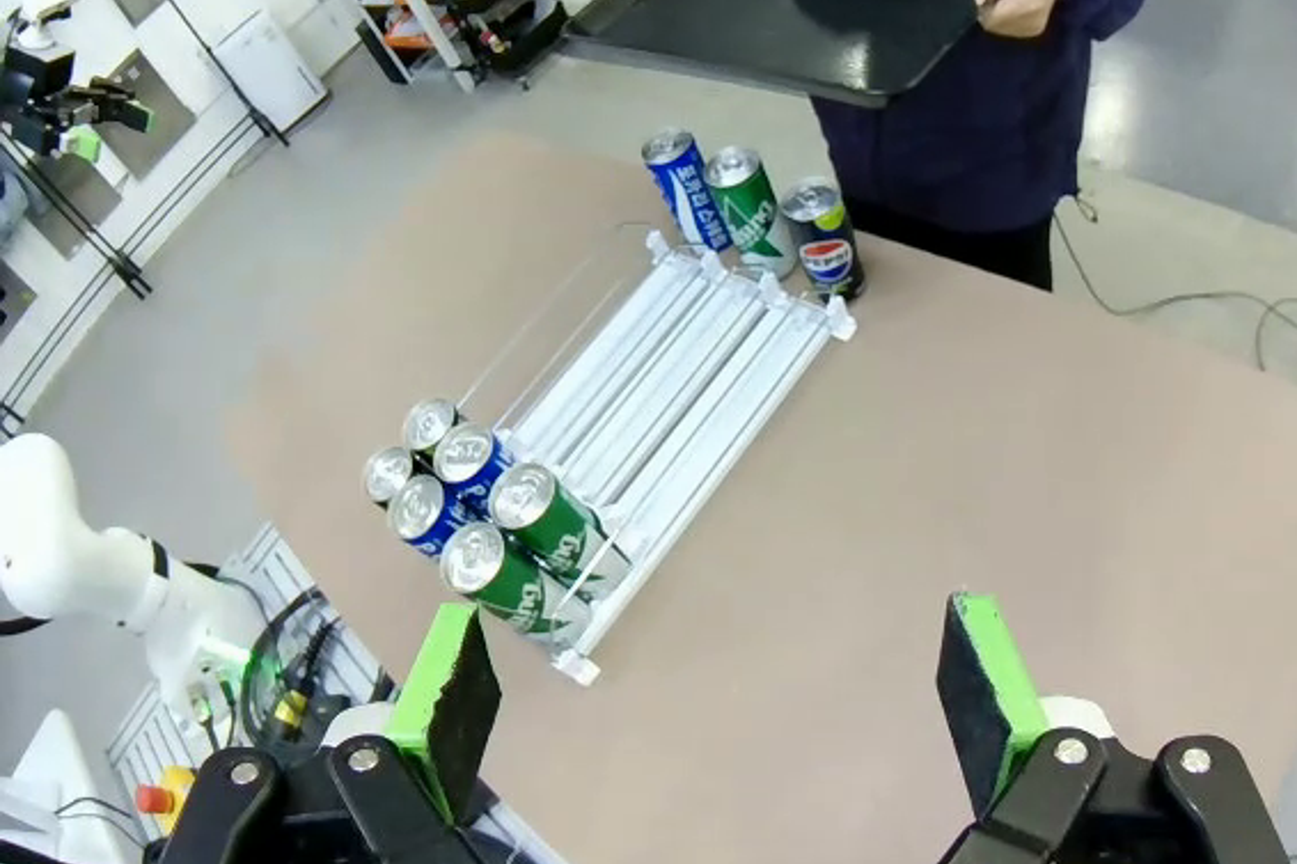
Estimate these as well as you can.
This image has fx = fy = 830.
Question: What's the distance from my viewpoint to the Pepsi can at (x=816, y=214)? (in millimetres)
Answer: 669 millimetres

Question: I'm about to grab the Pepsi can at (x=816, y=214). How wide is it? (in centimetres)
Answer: 5 centimetres

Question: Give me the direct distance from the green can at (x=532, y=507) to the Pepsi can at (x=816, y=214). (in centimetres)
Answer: 32 centimetres

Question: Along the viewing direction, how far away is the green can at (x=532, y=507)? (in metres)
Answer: 0.55 metres

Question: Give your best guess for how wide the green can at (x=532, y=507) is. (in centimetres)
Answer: 5 centimetres

